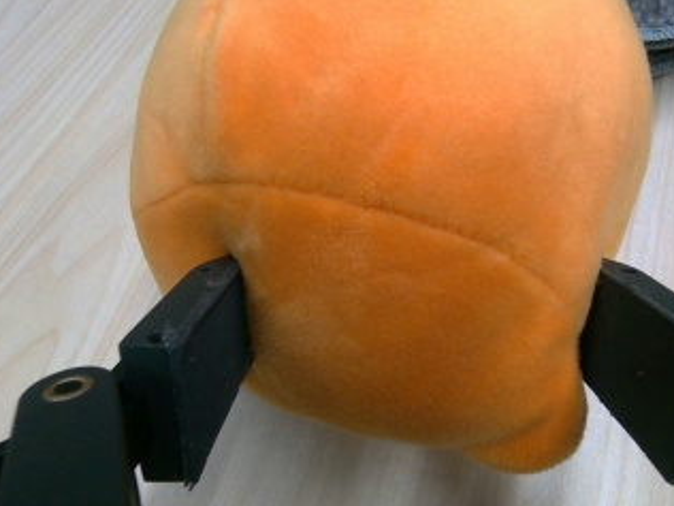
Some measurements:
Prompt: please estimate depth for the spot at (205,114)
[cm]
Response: 7.7 centimetres

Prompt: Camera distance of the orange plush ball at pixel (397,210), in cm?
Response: 6.9 centimetres

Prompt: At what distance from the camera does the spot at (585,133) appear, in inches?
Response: 2.7 inches

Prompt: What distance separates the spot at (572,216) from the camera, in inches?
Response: 2.7 inches

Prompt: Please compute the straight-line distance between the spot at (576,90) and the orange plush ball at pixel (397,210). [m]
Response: 0.032 metres

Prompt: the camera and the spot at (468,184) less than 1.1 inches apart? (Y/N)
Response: N

